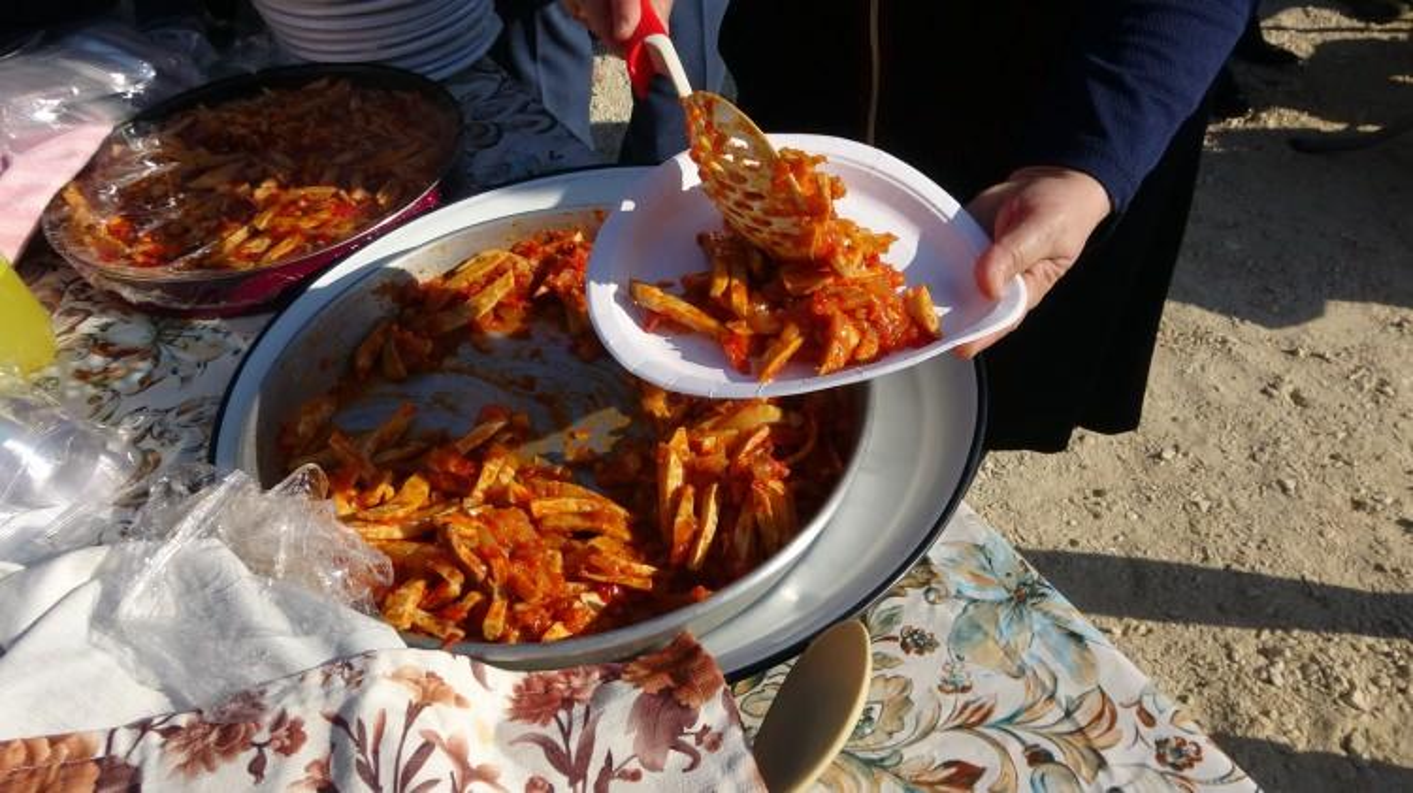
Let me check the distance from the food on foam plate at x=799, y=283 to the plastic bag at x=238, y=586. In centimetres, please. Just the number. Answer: 38.6
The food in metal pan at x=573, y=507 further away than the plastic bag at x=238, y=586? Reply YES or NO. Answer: YES.
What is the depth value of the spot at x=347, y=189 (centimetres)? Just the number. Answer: 115.3
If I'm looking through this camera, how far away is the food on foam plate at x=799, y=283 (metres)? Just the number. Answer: 0.902
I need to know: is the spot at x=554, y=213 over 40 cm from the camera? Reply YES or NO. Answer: YES.
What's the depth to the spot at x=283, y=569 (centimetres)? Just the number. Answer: 77.2
